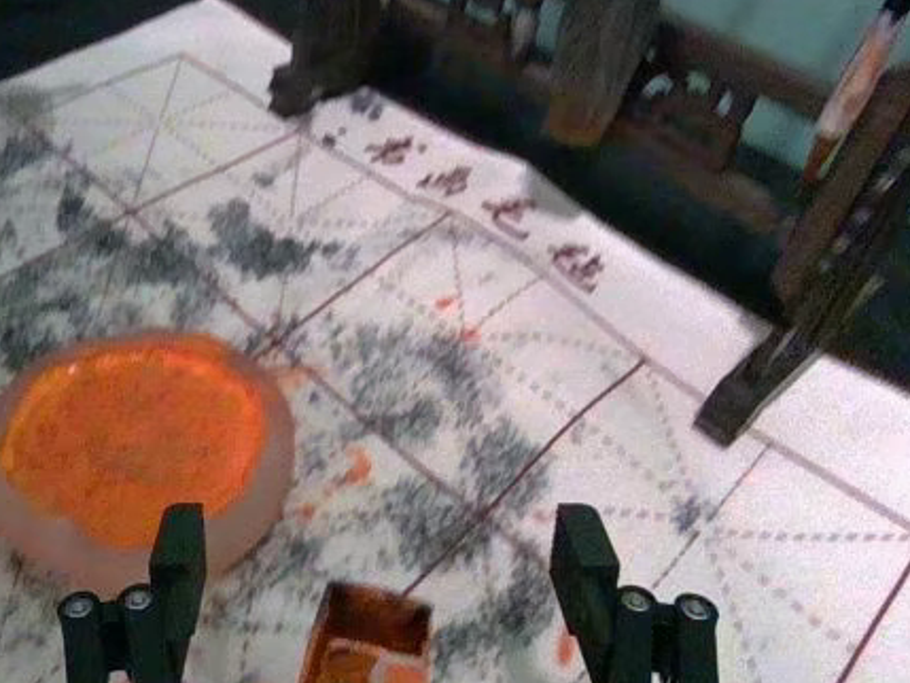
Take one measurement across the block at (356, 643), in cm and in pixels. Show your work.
Actual size ≈ 2.9 cm
Edge pixels: (308, 643), (429, 643)
Apparent size = 429 - 308 = 121 px
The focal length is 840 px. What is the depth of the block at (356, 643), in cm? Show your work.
Depth = focal length · actual size / apparent size = 840 · 2.9 / 121 = 20.1 cm
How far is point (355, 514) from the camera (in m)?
0.264
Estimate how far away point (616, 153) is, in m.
0.398
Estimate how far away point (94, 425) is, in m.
0.267
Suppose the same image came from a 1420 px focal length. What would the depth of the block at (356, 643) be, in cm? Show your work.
Depth = focal length · actual size / apparent size = 1420 · 2.9 / 121 = 34.0 cm
